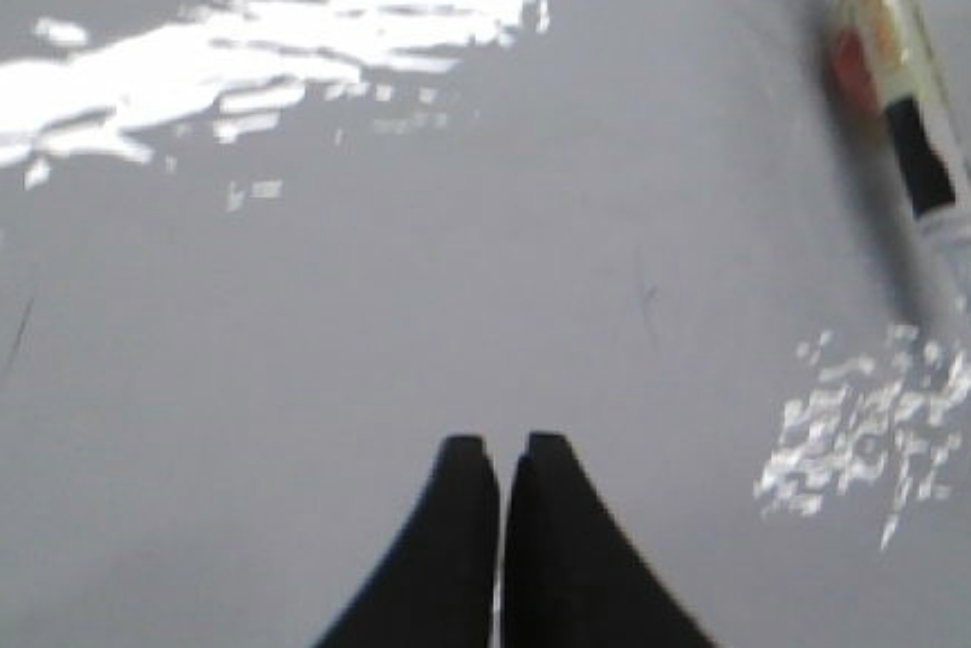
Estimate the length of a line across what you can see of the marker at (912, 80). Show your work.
True size: about 1.8 cm
Edge pixels: (874, 93), (940, 71)
Size in the image = sqrt((940 - 874)^2 + (93 - 71)^2) = 70 px
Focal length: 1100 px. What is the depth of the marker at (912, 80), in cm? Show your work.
Depth = focal length * true size / size in the image = 1100 * 1.8 / 70 = 28.3 cm
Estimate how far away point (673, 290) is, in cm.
24.7
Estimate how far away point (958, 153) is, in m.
0.26
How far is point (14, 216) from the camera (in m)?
0.20
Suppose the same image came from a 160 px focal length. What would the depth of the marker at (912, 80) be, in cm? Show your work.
Depth = focal length * true size / size in the image = 160 * 1.8 / 70 = 4.1 cm
